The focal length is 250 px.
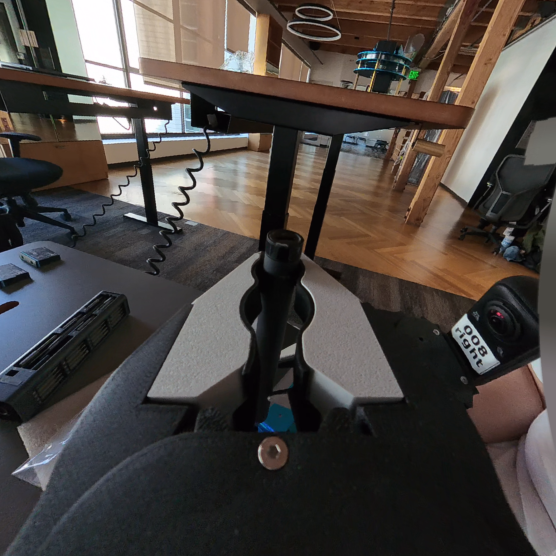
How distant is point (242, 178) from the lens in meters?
4.17

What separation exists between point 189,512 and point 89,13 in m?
4.88

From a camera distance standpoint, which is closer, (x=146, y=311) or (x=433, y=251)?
(x=146, y=311)

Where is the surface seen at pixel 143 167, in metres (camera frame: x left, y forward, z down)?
(1.044, 1.983, -0.869)

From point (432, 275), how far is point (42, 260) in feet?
8.17

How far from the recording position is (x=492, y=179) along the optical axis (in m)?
3.08

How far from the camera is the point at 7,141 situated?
2211 mm

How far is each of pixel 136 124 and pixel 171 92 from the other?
337.1 centimetres

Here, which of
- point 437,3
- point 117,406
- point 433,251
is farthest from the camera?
point 437,3

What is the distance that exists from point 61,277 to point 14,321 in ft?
0.36

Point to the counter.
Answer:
(79,299)

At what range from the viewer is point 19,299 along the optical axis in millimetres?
389

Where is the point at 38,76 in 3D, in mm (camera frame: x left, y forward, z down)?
(893, 952, -757)

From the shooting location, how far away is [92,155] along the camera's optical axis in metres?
2.87

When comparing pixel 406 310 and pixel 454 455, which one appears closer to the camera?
pixel 454 455

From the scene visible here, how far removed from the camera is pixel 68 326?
309 millimetres

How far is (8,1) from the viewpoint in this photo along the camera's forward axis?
195.8 cm

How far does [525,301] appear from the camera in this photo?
0.14m
